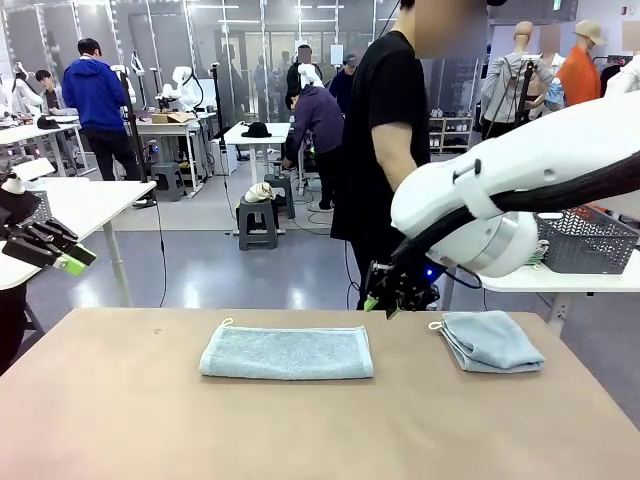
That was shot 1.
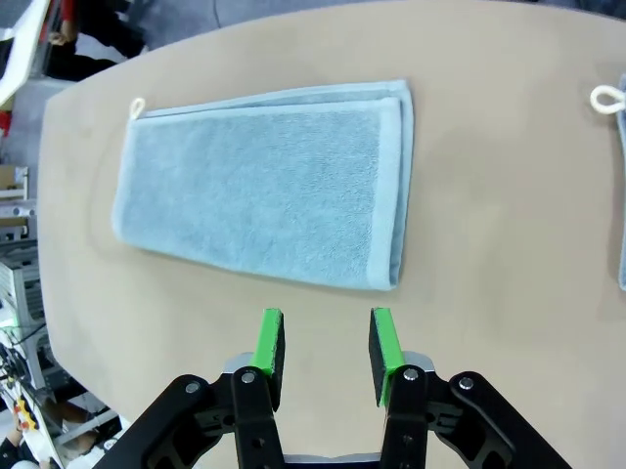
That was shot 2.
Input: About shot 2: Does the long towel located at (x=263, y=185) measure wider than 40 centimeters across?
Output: nope
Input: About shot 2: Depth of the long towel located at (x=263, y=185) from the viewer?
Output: roughly 33.4 centimeters
